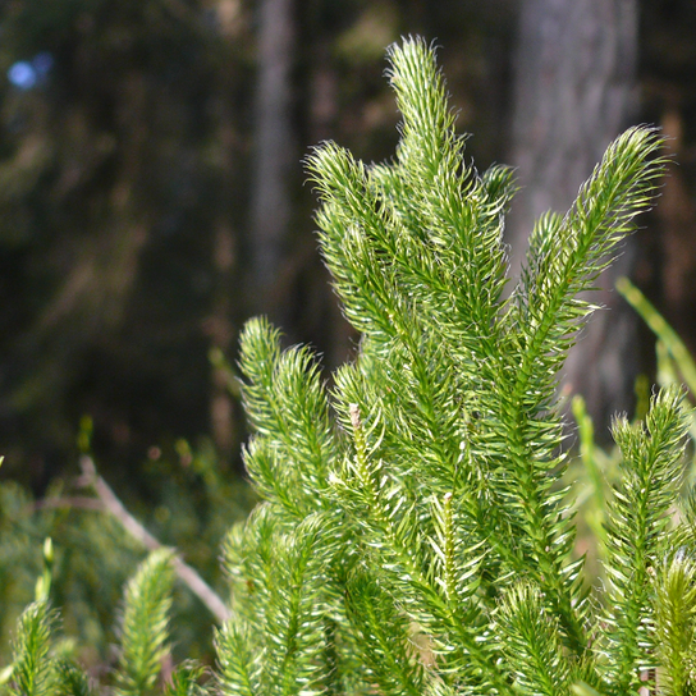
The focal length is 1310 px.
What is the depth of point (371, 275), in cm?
15.8
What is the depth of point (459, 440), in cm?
16.0
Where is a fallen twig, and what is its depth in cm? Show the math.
Position in the image: (151, 540)
Opposite edges: (81, 461), (228, 618)
Span in the image = √((228 − 81)² + (618 − 461)²) = 215 px
True span ≈ 4.7 cm
Depth = focal length × true span / span in the image = 1310 × 4.7 / 215 = 28.6 cm
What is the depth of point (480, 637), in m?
0.158
